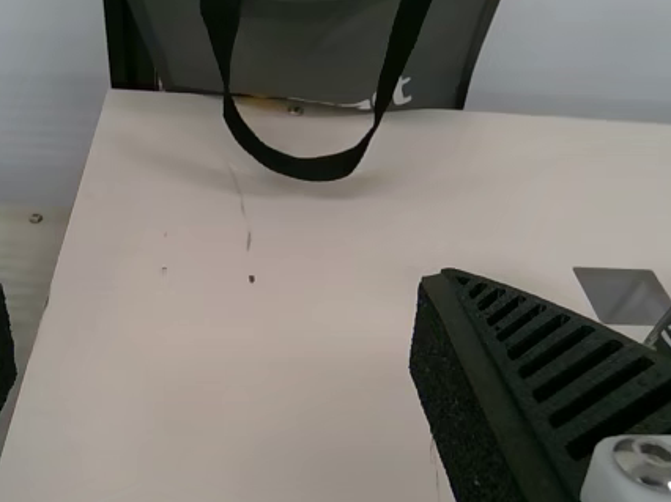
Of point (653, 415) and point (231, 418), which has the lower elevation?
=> Point (231, 418) is lower.
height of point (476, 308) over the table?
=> It's 22.6 centimetres up.
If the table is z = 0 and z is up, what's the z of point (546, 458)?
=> It's 23.6 centimetres up.
